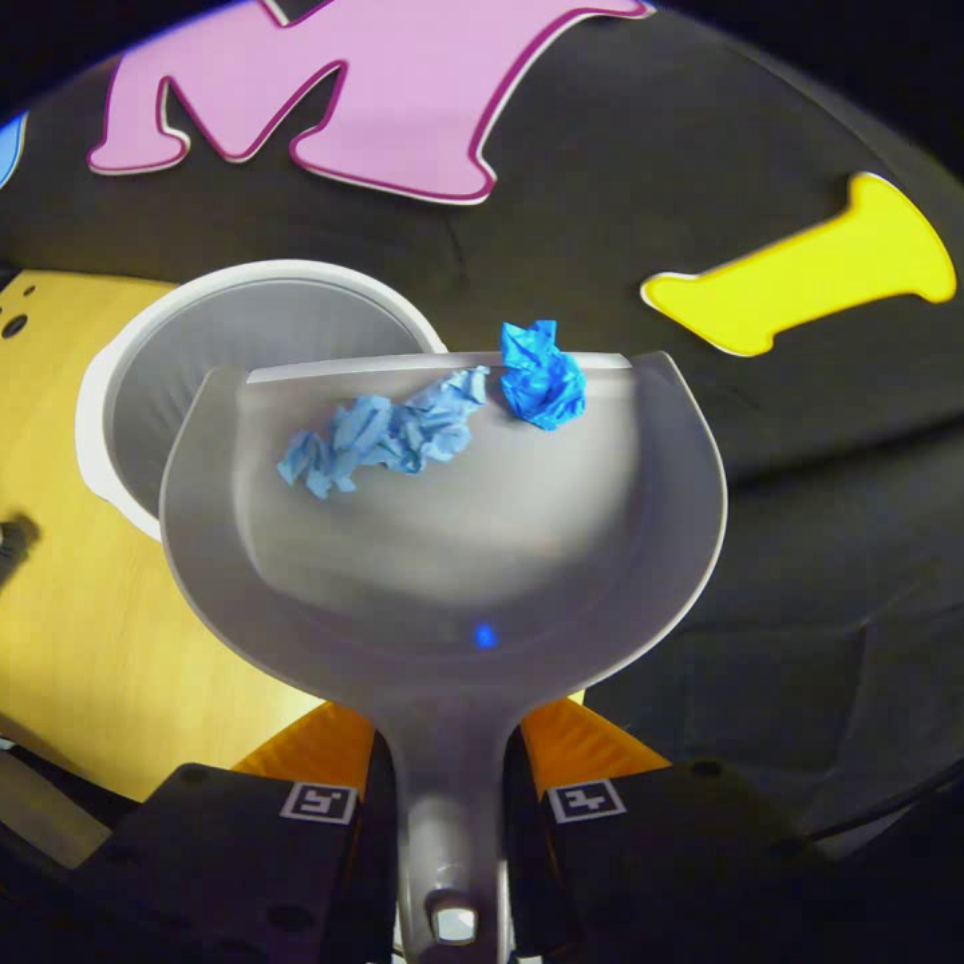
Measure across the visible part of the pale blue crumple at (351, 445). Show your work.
Physical size ≈ 8.7 cm
Edge pixels: (278, 466), (477, 409)
Size in the image = sqrt((477 - 278)^2 + (466 - 409)^2) = 207 px
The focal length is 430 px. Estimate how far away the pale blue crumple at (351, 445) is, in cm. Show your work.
Distance from the camera = focal length * physical size / size in the image = 430 * 8.7 / 207 = 18.1 cm
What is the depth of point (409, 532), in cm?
16.4
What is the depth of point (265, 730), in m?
0.346
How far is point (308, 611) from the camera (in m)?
0.152
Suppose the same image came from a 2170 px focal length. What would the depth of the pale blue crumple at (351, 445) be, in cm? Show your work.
Distance from the camera = focal length * physical size / size in the image = 2170 * 8.7 / 207 = 91.2 cm
